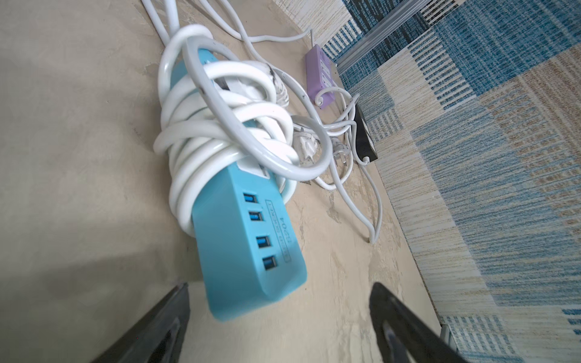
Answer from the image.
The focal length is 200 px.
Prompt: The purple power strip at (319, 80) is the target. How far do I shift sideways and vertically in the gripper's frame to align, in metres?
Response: Right 0.069m, up 0.068m.

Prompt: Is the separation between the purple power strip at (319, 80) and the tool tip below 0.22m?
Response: No.

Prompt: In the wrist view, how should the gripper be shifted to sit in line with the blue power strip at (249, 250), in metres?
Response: Left 0.013m, up 0.025m.

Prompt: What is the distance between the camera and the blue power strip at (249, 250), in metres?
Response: 0.084m.

